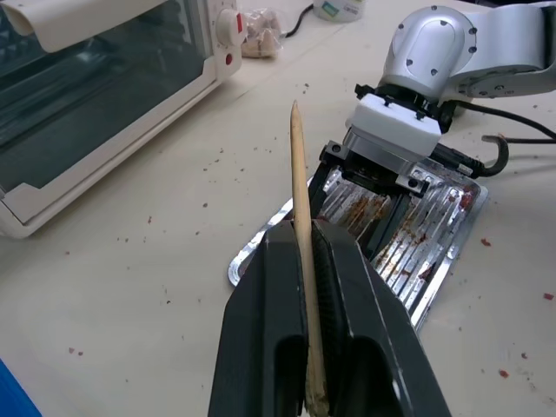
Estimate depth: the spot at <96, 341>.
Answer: Around 23.5 cm
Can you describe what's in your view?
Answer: My dark gripper is holding a pointed wooden stick above a pale, speckled tabletop, with a white robot arm over a stained foil tray and a toaster oven nearby.
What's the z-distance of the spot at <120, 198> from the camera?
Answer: Around 32.4 cm
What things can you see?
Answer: A pointed wooden stick, a foil tray, a toaster oven, a white robot arm, a small plastic bag, and a cable
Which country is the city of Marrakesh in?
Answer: Marrakesh is in Morocco.
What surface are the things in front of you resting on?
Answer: A pale tabletop with reddish-brown specks
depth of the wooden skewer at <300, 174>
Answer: Around 12.0 cm
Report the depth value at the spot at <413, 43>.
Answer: Around 24.1 cm
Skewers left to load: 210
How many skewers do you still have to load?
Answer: I still have 210 skewers left to load.
